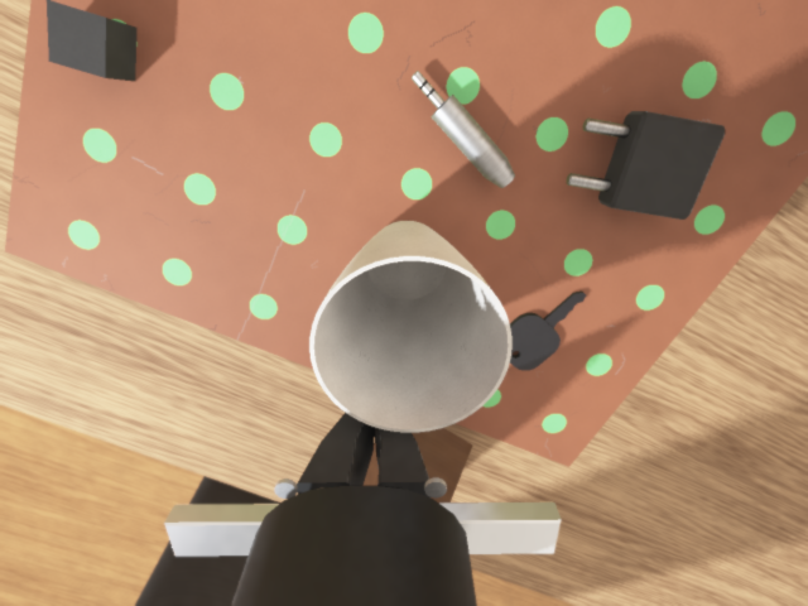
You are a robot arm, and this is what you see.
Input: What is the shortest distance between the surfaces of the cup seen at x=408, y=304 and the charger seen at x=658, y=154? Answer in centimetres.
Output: 4.9cm
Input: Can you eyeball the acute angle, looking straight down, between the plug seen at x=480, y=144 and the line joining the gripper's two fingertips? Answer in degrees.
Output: 46°
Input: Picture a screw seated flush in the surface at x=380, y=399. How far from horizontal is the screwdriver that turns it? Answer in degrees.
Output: 5°
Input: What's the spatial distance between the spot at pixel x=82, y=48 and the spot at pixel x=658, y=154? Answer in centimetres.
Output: 19.1cm
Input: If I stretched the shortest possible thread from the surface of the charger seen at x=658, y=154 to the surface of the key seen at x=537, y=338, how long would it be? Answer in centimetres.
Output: 3.7cm
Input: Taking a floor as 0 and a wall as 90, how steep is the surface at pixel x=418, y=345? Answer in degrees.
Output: 82°
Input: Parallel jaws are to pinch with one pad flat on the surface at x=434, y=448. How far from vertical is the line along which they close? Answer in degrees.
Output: 90°
